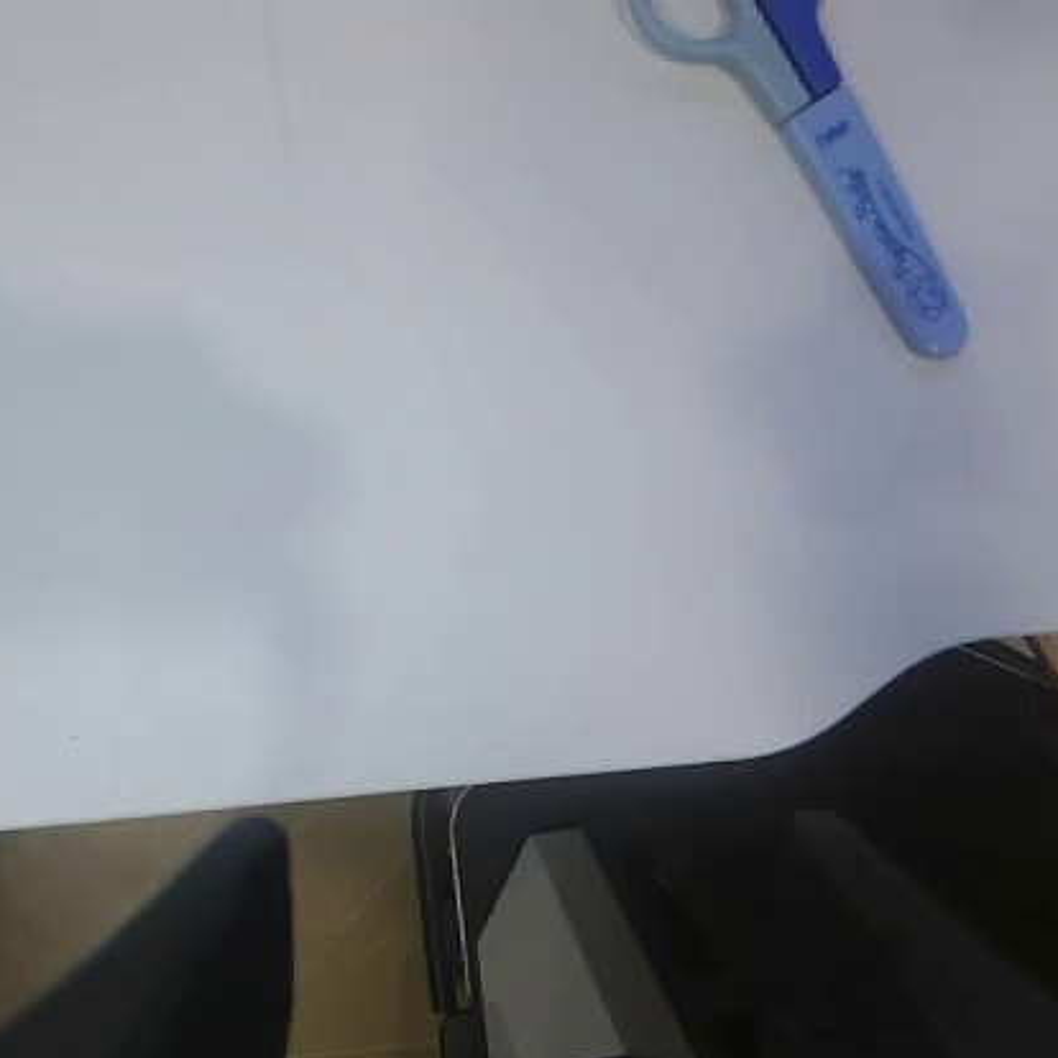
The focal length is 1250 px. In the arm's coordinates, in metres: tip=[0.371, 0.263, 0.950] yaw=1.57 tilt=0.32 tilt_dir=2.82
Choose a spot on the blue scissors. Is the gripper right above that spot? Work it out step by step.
Blue scissors: pixel (826, 154)
Spot straight below the gripper: (442, 655)
Gap right in the image ≈ 0.090 m
Gap up in the image ≈ 0.119 m
Image right, in the arm's axes = (cos(yaw), sin(yaw)) = (cos(1.57), sin(1.57)) = (0.001, 1.000)
Image up, in the arm's axes = (-sin(yaw), cos(yaw)) = (-1.000, 0.001)
Move = gap right · image right + gap up · image up = 0.090 · (0.001, 1.000) + 0.119 · (-1.000, 0.001) = (-0.119, 0.090) m
Goal = tip + move = (0.371, 0.263) + (-0.119, 0.090) = (0.252, 0.353) m
Length of the move = √((-0.119)² + 0.090²) = 0.149 m
Lined up (within 0.02 m)? 0.149 ≥ 0.02, so no
